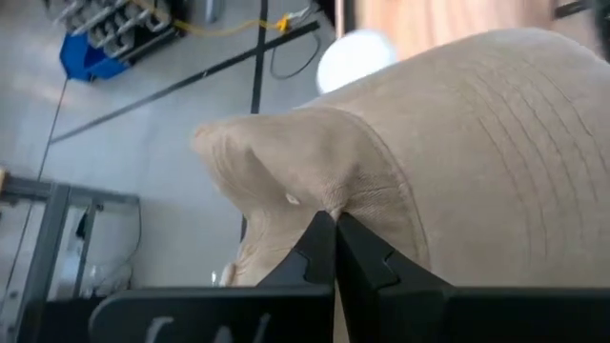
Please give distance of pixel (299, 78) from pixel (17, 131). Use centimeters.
404.1
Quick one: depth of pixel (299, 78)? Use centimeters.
183.8
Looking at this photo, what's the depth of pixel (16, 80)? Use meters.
3.754
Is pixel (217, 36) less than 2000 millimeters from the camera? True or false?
False
